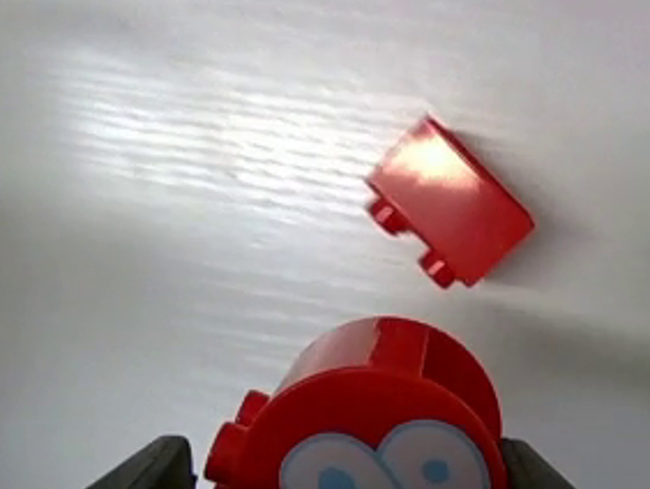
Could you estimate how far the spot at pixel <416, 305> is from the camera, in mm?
220mm

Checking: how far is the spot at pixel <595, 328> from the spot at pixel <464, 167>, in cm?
5.6cm

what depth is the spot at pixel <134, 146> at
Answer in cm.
23.5cm

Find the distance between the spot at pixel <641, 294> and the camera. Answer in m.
0.209m

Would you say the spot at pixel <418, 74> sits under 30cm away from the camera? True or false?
True

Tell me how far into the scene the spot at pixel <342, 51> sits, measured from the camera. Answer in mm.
222mm

